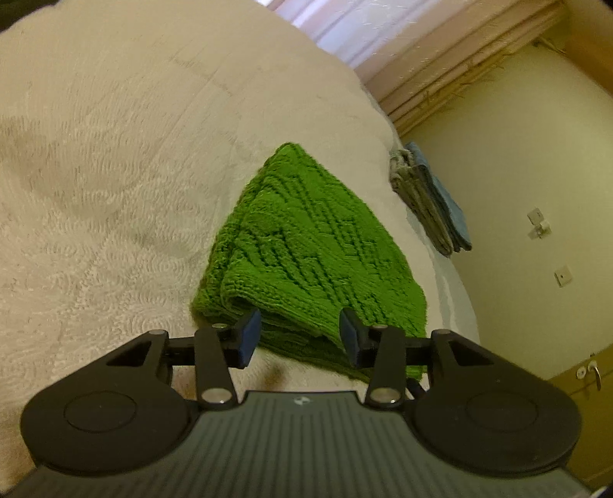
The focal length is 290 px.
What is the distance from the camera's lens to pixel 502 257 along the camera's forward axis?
4.471ft

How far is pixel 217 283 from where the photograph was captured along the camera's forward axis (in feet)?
0.58

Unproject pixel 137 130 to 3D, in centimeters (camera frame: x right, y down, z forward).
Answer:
(-14.1, -9.9, 19.7)

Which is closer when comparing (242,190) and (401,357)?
(401,357)

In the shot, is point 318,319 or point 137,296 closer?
point 137,296

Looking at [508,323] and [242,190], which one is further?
[508,323]

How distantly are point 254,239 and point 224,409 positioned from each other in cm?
14.9

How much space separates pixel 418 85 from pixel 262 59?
165.4 cm

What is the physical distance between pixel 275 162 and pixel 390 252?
16.3 cm

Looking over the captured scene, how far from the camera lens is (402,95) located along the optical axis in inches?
68.74

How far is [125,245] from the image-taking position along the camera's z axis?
0.16 meters

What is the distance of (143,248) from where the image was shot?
16.5cm

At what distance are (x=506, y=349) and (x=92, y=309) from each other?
1684mm

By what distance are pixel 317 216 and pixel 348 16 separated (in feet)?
5.61

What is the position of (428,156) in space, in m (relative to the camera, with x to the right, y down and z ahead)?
(0.874, -0.663, 1.869)

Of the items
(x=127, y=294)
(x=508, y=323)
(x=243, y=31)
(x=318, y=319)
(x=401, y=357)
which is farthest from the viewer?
(x=508, y=323)

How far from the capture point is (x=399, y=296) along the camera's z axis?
0.31m

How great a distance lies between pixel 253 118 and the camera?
0.36 m

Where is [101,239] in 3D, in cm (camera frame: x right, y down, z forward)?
(-12.6, -0.6, 14.4)

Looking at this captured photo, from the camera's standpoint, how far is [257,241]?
0.654 ft

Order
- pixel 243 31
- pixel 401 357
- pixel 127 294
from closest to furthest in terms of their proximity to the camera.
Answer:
pixel 401 357 → pixel 127 294 → pixel 243 31

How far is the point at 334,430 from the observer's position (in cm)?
5.1

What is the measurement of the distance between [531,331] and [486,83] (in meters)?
1.73
